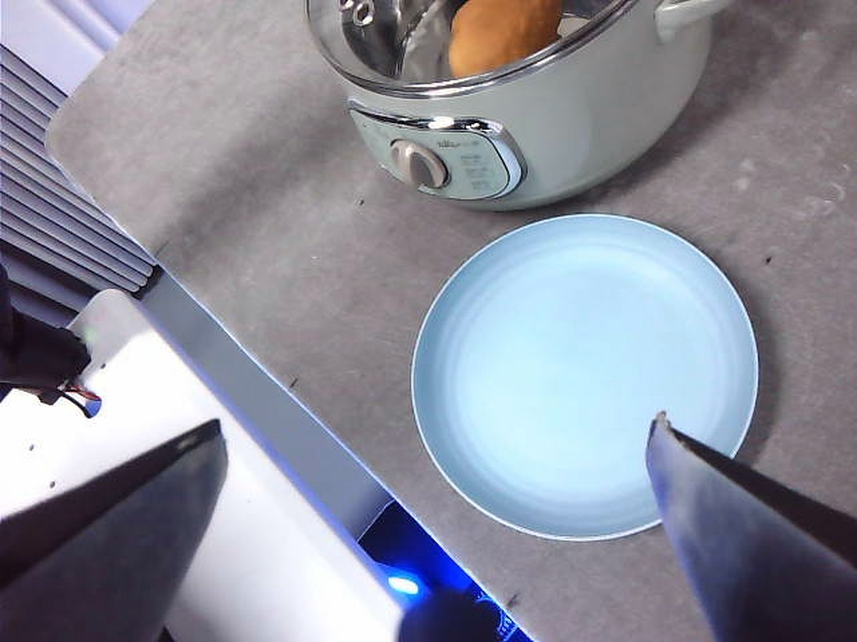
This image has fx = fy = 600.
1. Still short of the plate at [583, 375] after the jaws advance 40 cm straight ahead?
no
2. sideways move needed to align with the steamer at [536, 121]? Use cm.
right: 5.5 cm
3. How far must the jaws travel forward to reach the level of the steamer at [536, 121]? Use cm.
24.3 cm
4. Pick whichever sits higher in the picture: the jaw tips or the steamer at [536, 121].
the steamer at [536, 121]
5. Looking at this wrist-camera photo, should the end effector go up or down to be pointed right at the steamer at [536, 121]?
up
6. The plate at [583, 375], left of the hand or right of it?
right
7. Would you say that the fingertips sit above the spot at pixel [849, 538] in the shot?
yes
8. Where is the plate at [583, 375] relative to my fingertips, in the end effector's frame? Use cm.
right: 9.0 cm, then down: 9.5 cm, then forward: 22.0 cm
